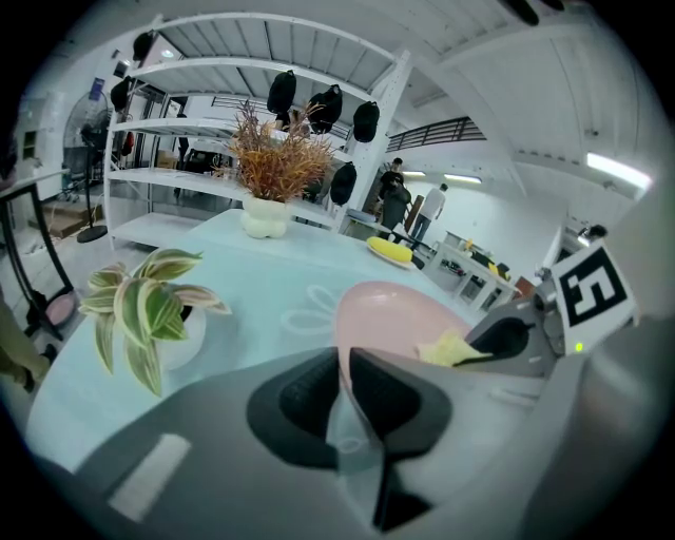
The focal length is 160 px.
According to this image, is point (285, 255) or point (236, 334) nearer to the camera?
point (236, 334)

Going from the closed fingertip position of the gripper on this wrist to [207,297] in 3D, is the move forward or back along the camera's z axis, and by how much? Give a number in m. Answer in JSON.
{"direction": "back", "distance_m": 0.030}

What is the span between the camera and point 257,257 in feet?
0.803

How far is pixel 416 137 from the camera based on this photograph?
12.235 feet

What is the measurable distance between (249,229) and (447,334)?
0.375 meters

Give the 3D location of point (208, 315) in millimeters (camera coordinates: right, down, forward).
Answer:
(-128, 47, 124)

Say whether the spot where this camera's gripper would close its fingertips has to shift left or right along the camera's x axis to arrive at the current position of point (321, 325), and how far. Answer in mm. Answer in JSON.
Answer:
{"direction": "left", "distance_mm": 30}

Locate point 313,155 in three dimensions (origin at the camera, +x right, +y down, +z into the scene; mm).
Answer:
(-48, -203, 250)

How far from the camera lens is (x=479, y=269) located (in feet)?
2.970

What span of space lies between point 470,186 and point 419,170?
1.765 meters

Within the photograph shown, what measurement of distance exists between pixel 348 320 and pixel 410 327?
10.9 cm

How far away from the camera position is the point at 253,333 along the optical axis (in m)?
0.132

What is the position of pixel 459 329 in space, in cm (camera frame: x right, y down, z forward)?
(19.9, 10.4, 22.0)

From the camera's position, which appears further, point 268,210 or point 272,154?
point 268,210

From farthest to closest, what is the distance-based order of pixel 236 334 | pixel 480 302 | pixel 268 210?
pixel 480 302, pixel 268 210, pixel 236 334

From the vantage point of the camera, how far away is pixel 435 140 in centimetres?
310.2

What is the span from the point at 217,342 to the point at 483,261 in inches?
65.30

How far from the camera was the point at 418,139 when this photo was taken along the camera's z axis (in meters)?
3.658

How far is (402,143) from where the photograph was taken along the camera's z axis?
14.026ft

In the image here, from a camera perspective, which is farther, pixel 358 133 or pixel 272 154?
pixel 358 133

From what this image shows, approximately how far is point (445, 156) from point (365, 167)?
3759 mm

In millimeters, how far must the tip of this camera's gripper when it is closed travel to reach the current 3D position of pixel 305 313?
86

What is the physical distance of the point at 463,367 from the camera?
0.135m

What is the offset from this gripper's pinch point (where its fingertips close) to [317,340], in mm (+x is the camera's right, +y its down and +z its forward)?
(-31, 22, 44)

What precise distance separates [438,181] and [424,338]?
5582mm

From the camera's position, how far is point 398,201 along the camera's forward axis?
5.118ft

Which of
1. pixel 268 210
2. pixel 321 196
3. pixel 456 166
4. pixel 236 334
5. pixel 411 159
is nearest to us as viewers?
pixel 236 334
